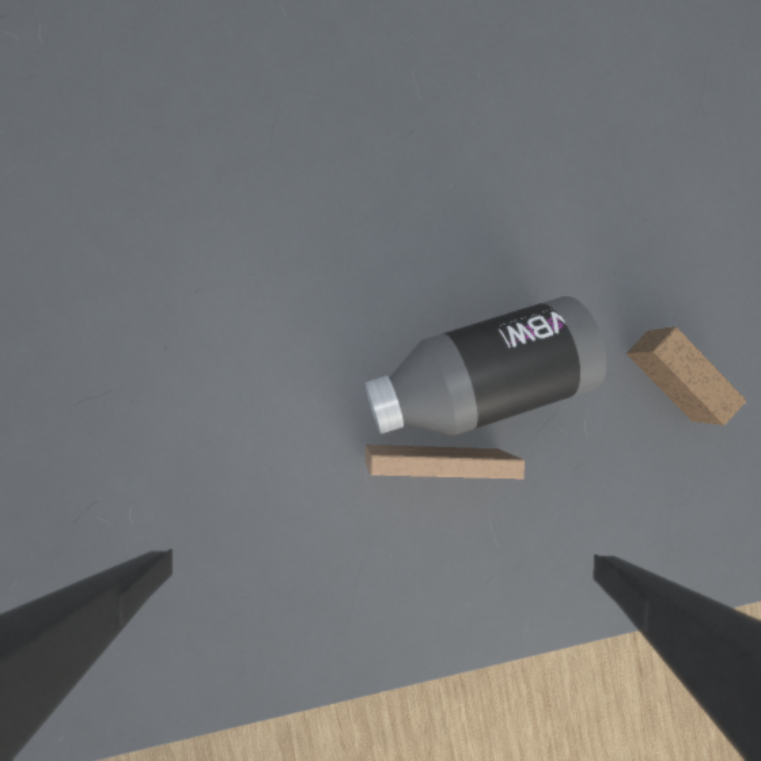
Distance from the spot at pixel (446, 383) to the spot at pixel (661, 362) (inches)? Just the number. 5.6
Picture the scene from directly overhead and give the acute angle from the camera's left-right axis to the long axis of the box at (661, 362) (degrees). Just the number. 44
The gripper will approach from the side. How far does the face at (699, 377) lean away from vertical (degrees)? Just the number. 90
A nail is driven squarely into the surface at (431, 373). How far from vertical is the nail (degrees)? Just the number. 39
